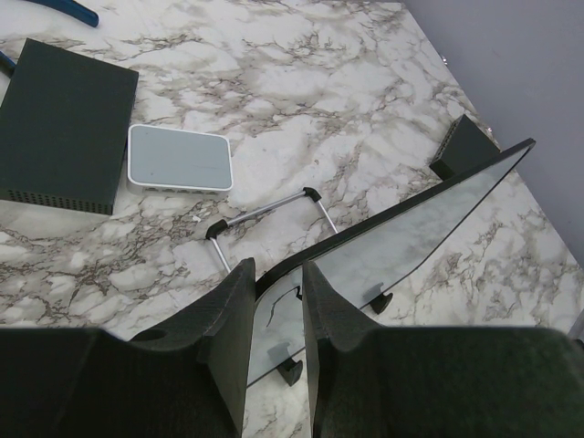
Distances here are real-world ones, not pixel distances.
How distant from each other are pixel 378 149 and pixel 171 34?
0.32 meters

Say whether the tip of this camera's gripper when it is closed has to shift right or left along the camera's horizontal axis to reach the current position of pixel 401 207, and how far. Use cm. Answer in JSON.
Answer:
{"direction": "right", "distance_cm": 6.6}

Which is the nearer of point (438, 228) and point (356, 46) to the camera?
point (438, 228)

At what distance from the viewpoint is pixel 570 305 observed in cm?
61.7

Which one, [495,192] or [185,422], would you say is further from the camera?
[495,192]

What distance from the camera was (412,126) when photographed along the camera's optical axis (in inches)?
23.95

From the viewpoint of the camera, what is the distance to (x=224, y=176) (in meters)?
0.38

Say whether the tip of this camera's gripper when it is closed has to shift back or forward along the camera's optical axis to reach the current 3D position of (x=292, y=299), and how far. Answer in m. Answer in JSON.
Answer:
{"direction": "forward", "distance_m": 0.041}

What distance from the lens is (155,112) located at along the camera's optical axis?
395mm

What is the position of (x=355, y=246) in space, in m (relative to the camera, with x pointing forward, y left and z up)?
(0.189, -0.032, -0.012)

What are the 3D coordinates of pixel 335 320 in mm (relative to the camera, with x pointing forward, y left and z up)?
(84, -9, -23)

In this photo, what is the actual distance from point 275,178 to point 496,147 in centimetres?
47.0

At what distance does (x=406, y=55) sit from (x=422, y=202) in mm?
597

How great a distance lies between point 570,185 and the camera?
683 millimetres

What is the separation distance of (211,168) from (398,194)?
28.2 centimetres

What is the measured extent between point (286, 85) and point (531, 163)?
0.54 m

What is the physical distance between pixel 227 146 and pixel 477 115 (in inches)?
22.72

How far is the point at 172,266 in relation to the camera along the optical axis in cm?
34.0

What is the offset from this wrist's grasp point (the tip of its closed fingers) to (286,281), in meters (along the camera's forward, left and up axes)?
(0.012, -0.003, -0.007)

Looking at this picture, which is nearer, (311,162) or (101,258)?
(101,258)

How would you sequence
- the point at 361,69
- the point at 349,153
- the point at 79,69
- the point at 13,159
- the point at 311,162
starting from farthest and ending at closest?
the point at 361,69
the point at 349,153
the point at 311,162
the point at 79,69
the point at 13,159

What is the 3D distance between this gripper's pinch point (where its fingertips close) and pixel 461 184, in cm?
15.3

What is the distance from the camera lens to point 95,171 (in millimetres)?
317

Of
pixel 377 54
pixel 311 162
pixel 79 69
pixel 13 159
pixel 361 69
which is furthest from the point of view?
pixel 377 54

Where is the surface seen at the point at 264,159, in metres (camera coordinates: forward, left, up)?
(0.439, 0.038, 0.079)

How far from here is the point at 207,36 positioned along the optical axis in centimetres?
47.5

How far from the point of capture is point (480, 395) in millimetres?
30
